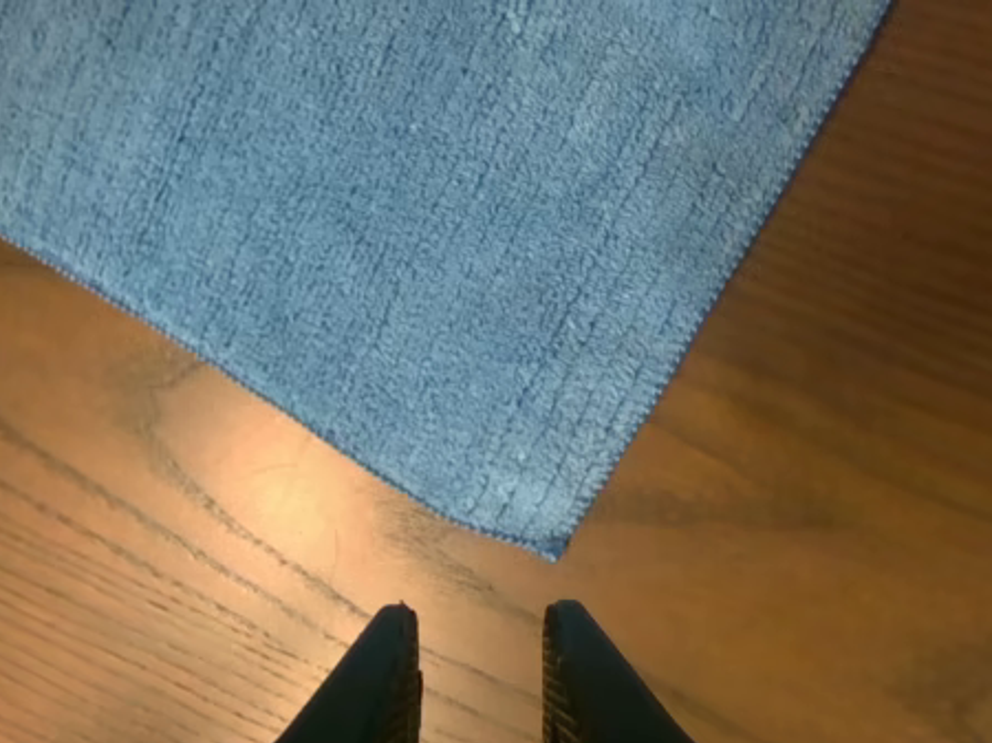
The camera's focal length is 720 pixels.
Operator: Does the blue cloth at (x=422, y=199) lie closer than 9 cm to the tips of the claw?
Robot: no
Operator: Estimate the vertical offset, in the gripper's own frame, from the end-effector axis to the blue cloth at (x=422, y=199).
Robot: 3.9 cm up
